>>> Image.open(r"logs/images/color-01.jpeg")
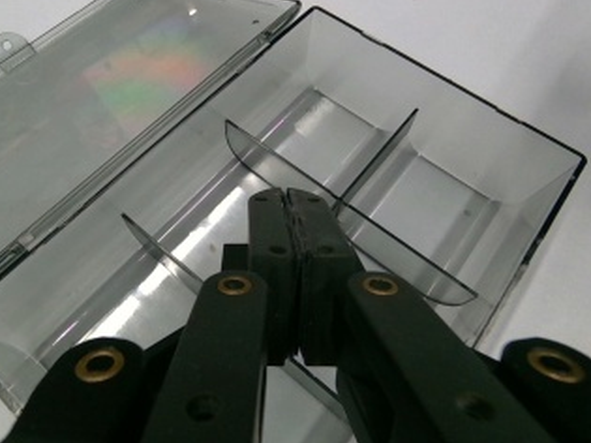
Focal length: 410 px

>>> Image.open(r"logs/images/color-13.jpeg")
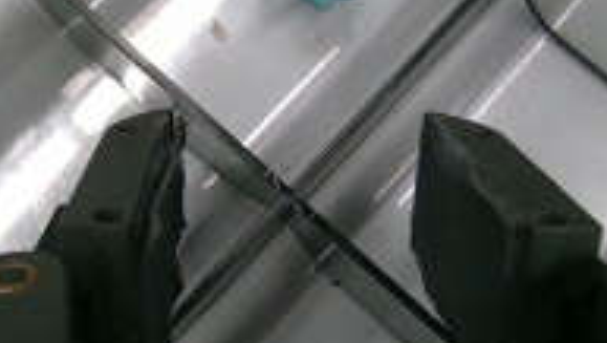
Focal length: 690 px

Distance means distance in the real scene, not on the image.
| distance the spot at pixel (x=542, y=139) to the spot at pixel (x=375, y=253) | 4 centimetres |
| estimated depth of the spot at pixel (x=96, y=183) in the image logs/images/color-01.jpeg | 13 centimetres |
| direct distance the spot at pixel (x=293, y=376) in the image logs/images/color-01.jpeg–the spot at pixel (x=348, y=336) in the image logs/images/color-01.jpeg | 8 centimetres |
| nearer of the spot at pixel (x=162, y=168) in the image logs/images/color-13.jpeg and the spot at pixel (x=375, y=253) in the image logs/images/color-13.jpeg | The spot at pixel (x=162, y=168) in the image logs/images/color-13.jpeg |
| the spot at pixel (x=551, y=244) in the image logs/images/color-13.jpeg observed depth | 6 centimetres |
